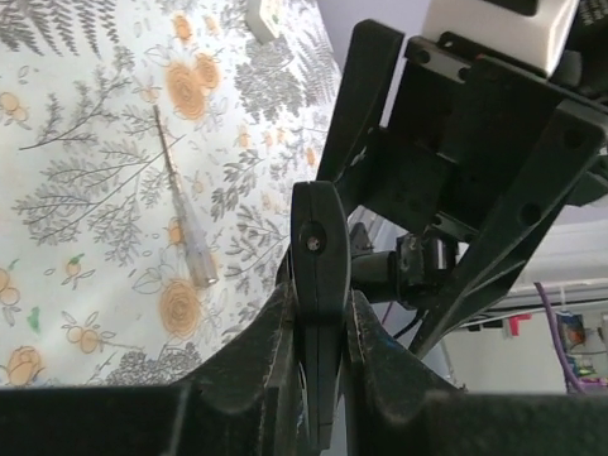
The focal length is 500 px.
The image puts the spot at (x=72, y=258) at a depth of 282 millimeters.
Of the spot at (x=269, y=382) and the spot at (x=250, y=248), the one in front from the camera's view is the spot at (x=269, y=382).
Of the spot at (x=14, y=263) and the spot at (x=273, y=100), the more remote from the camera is the spot at (x=273, y=100).
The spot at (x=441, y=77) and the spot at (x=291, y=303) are 140 millimeters apart.
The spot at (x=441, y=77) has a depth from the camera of 216 millimeters.
